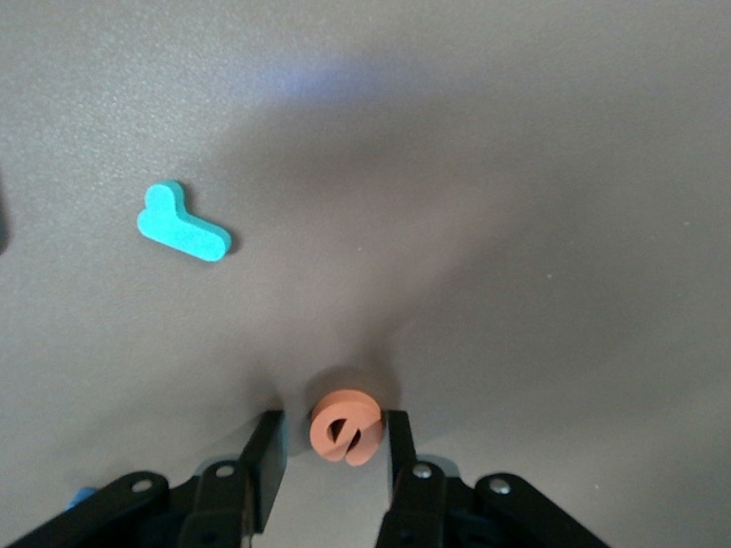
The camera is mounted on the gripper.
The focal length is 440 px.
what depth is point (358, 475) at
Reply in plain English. From the viewpoint of this photo, point (358, 475) is 16.3 cm away.
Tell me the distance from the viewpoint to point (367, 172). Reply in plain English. In this image, the depth of point (367, 172) is roughly 13.1 cm.
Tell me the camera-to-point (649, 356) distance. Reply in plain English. In this image, the depth of point (649, 356) is roughly 15.9 cm.
